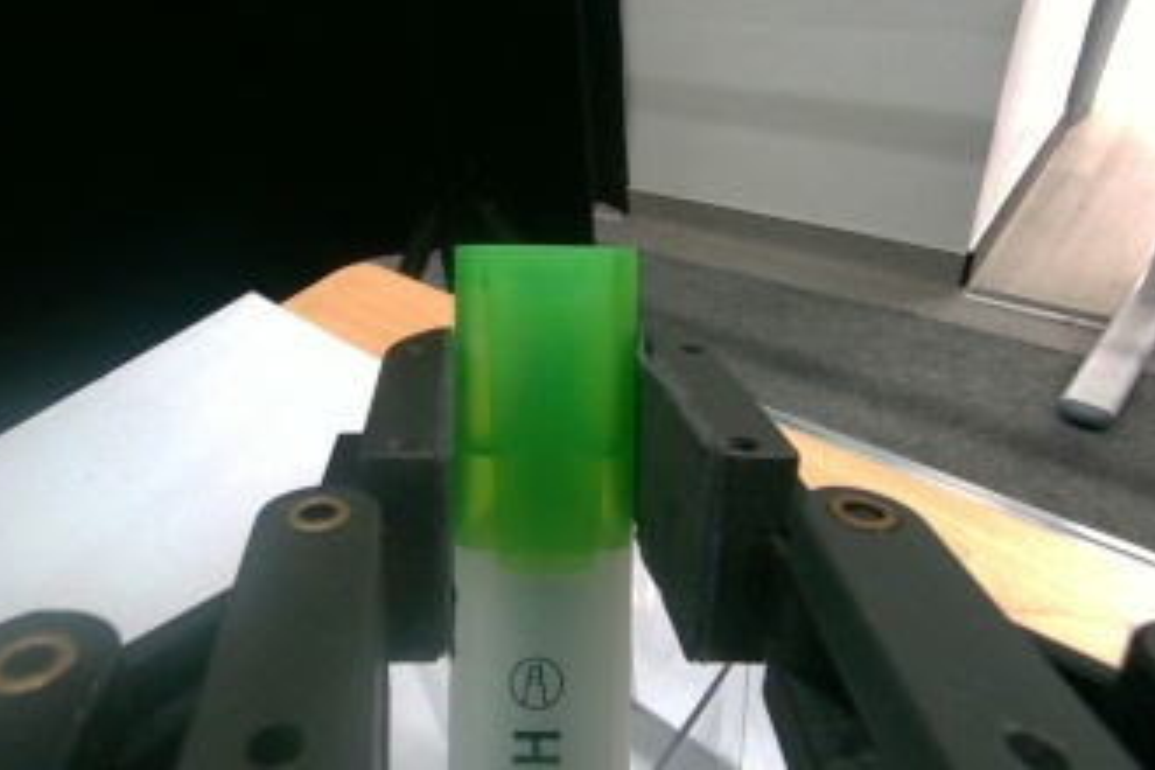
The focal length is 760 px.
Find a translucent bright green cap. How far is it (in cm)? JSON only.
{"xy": [544, 295], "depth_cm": 9.1}
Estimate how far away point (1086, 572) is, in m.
0.308
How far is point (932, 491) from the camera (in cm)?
35.2
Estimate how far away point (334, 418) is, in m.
0.442
